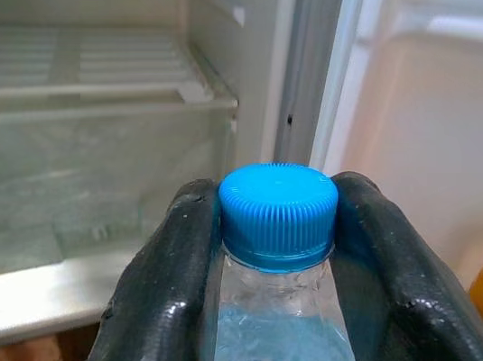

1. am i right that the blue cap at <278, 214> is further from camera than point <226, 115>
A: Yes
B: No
B
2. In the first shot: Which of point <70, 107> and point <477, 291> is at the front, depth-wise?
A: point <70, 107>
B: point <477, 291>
B
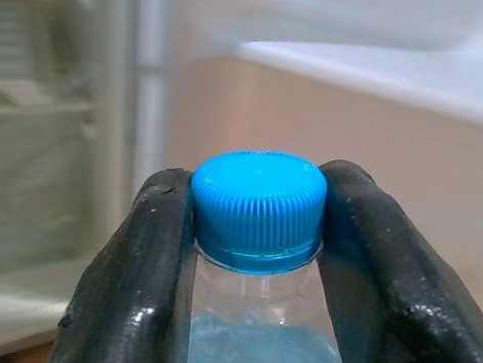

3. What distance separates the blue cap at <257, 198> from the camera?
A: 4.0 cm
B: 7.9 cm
B
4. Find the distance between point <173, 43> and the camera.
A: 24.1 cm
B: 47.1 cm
A
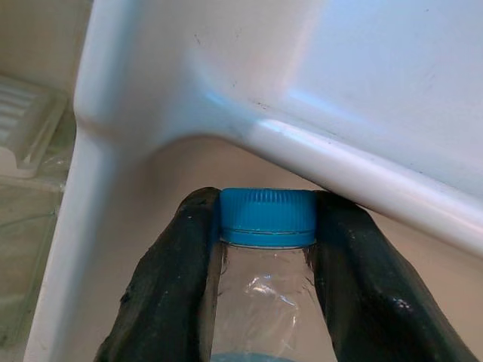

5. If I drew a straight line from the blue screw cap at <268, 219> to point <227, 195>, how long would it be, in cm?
1.4 cm
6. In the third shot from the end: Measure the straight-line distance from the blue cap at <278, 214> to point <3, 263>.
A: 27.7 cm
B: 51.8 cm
B
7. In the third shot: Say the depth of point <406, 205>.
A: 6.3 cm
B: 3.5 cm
A
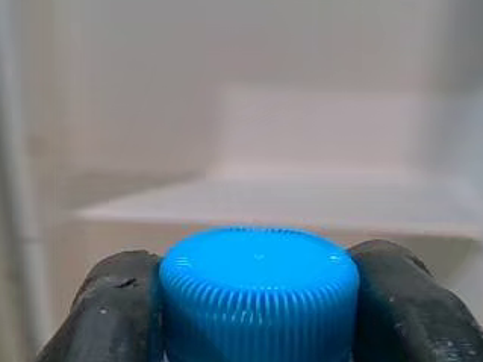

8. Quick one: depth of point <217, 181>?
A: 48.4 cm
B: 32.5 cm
A
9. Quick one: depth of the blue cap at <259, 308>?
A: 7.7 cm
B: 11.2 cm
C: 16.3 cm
A
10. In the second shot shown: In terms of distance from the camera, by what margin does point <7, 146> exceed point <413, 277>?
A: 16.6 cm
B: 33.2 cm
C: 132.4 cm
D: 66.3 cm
B
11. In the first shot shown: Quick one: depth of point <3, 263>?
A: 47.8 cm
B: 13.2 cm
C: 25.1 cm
A
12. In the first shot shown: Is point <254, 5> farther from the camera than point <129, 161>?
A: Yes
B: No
B
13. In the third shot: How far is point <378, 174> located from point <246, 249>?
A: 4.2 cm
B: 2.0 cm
A
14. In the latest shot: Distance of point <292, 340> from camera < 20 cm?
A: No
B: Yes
B
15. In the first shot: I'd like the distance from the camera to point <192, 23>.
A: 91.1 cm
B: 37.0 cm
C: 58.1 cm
C
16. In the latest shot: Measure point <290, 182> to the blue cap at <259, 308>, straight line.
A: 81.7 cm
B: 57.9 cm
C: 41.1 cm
C
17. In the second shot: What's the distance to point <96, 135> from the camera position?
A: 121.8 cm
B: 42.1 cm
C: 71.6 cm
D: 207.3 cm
B
